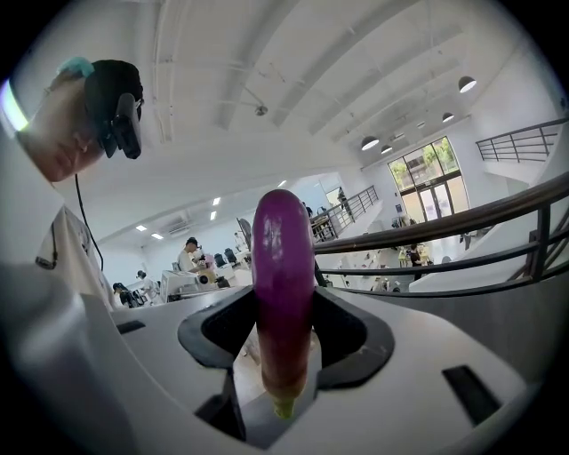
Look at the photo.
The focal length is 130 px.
Query: depth of point (253, 146)
In feet, please. Answer in a sentence.
Result: Measured from the camera, point (253, 146) is 9.3 feet away.
Query: Who is nearer to the camera, point (263, 179) or point (290, 142)? Answer in a sentence.
Result: Checking point (263, 179) against point (290, 142), the one with less depth is point (263, 179).
Query: Which is closer to where the photo was taken from, point (233, 209) or point (269, 133)? Answer in a sentence.
Result: Between point (233, 209) and point (269, 133), the lens is nearest to point (269, 133).
